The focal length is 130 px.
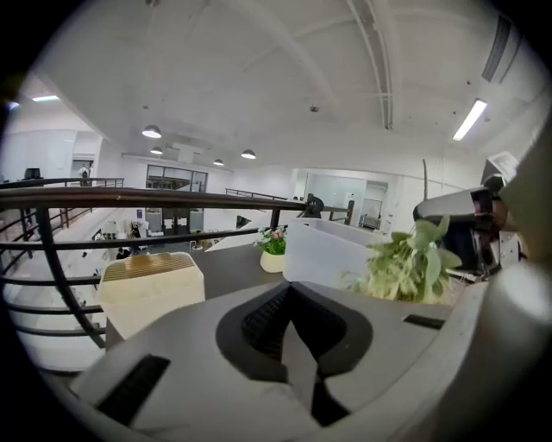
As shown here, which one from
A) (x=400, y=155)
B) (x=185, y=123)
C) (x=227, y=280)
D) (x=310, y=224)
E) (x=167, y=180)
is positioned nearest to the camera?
(x=227, y=280)

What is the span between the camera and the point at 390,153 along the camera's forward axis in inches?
104.83

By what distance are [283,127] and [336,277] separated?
14.806ft

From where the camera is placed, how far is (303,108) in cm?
270.7

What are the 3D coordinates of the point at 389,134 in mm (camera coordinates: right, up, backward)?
(2755, 2239, -2541)

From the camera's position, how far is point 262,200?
86.0 centimetres

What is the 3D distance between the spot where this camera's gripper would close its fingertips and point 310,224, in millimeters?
472

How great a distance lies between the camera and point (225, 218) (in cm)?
613.8

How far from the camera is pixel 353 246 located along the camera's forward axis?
0.277m

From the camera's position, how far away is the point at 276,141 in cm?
431.9

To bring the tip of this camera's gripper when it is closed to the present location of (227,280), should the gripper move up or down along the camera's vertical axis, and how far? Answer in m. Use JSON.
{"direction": "down", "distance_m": 0.160}

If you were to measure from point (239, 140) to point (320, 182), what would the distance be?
3.690 m

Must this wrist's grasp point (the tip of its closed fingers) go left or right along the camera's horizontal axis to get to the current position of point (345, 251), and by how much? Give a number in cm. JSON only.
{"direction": "right", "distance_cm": 13.6}

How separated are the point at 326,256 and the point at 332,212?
1.863 m

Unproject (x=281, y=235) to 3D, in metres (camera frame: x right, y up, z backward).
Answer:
(-0.017, -0.067, -0.499)

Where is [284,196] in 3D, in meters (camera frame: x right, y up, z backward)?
(-0.067, 0.833, -4.931)

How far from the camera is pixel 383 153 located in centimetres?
276.9

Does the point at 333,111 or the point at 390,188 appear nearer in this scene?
the point at 333,111

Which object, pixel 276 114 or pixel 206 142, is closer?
pixel 276 114

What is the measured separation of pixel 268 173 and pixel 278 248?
5196 mm

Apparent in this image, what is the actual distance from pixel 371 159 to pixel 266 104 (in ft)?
10.186

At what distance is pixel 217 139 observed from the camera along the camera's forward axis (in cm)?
434.1

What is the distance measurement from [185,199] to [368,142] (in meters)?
4.166

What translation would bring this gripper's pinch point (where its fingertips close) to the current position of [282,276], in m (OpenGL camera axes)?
(-0.022, -0.177, -0.372)

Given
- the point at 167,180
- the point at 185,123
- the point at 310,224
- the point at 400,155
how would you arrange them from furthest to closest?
the point at 167,180, the point at 185,123, the point at 400,155, the point at 310,224

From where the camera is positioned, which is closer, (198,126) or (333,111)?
(333,111)

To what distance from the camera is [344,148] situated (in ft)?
10.852
